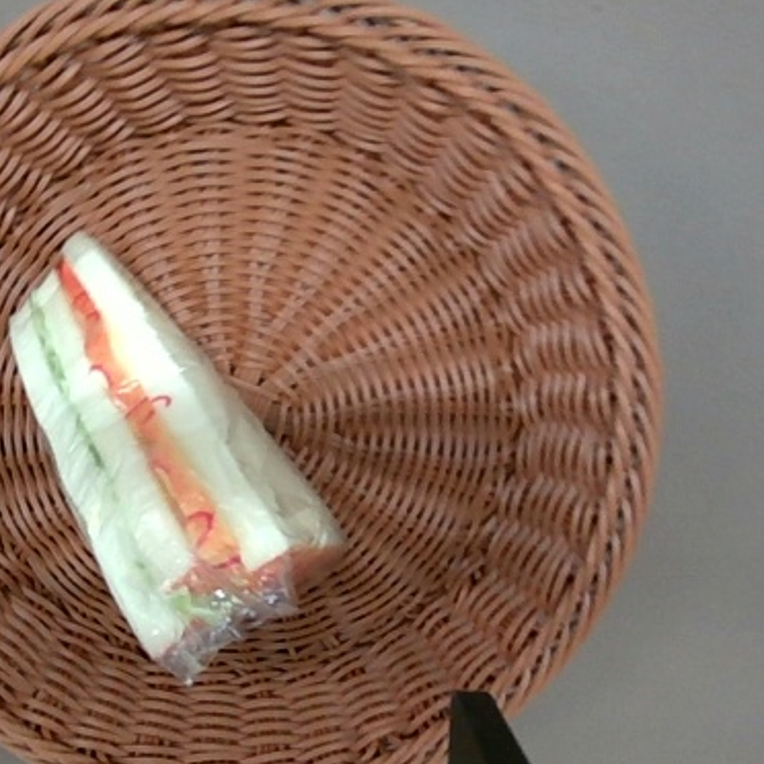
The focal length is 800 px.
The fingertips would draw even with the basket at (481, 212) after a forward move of 5.5 inches.
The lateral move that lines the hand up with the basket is 3.3 inches right.
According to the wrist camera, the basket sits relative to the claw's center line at 4.5 inches up.
